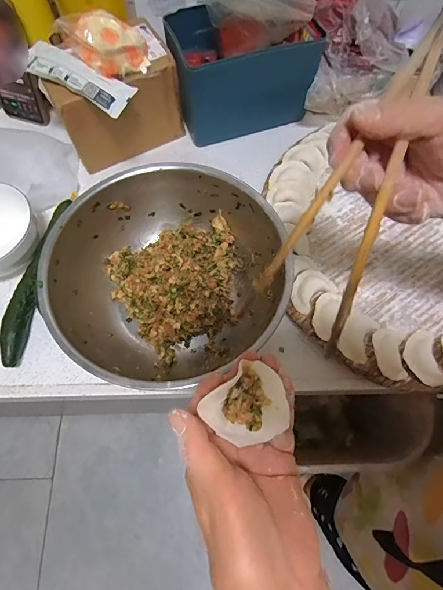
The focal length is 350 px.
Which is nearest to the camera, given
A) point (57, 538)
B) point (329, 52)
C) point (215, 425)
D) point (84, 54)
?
point (215, 425)

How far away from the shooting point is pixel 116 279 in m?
0.466

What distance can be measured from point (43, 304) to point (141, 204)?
18.2 centimetres

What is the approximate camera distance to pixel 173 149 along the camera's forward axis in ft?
1.849

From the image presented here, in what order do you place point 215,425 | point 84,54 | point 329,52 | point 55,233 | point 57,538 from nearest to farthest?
point 215,425
point 55,233
point 84,54
point 329,52
point 57,538

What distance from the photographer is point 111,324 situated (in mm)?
445

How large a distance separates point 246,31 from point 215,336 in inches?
16.76

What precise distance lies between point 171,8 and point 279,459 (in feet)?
2.198

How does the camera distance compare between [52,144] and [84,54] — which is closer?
[84,54]

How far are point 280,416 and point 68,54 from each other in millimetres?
487

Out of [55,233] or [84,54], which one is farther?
[84,54]

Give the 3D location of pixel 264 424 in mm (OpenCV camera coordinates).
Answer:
(29, 88, 239)

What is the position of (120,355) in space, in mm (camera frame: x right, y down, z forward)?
(-119, 71, 414)

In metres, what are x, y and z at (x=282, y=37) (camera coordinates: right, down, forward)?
(0.091, -0.382, 0.524)

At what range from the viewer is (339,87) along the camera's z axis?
0.531 meters

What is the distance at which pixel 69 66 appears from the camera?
1.424ft

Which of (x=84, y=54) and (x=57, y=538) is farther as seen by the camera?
(x=57, y=538)

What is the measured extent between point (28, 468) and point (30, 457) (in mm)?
35

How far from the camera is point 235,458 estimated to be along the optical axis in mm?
233

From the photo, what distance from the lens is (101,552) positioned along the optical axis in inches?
40.59

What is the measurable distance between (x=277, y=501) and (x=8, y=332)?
37.0cm

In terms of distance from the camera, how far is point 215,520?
0.187 m

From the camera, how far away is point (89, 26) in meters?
0.419
